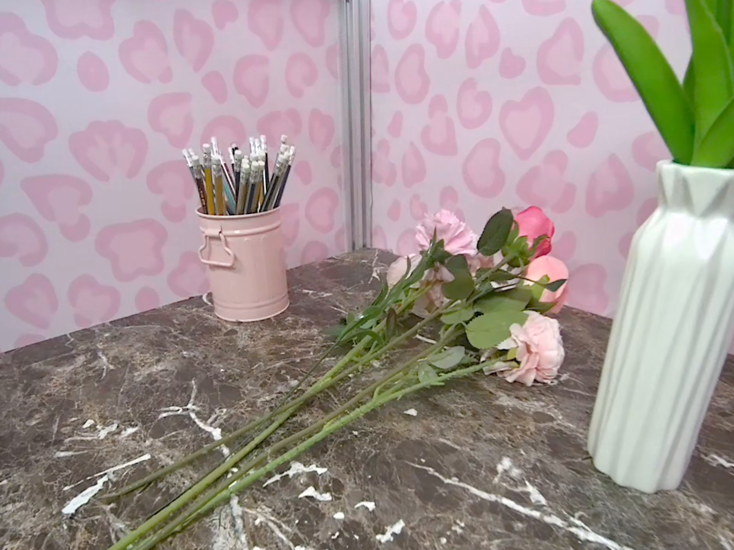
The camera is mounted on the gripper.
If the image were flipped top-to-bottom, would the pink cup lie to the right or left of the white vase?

Left.

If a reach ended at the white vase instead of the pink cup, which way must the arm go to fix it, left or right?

Left.

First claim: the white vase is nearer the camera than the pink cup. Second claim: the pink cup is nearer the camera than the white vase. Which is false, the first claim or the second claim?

The second claim.

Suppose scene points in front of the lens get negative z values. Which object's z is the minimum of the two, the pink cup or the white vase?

The pink cup.

